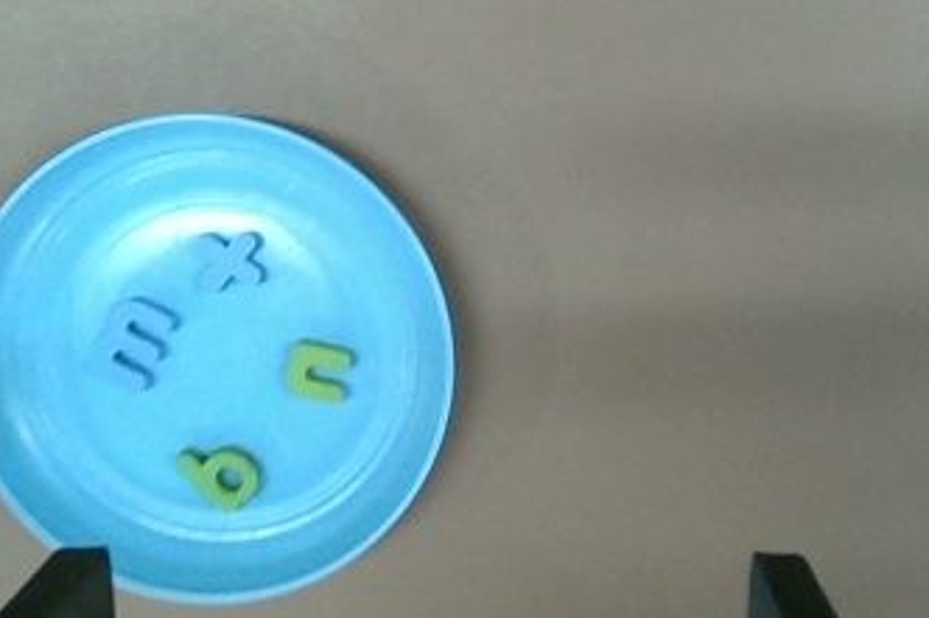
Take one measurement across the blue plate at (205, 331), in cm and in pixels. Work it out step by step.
Actual size: about 19.8 cm
Opposite edges: (204, 116), (204, 599)
Apparent size = 599 - 116 = 483 px
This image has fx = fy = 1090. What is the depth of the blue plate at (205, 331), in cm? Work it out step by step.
Distance = focal length * actual size / apparent size = 1090 * 19.8 / 483 = 44.7 cm
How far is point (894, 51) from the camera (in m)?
0.44
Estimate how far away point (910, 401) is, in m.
0.46
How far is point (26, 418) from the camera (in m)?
0.45
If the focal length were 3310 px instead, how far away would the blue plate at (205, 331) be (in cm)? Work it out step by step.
Distance = focal length * actual size / apparent size = 3310 * 19.8 / 483 = 135.7 cm
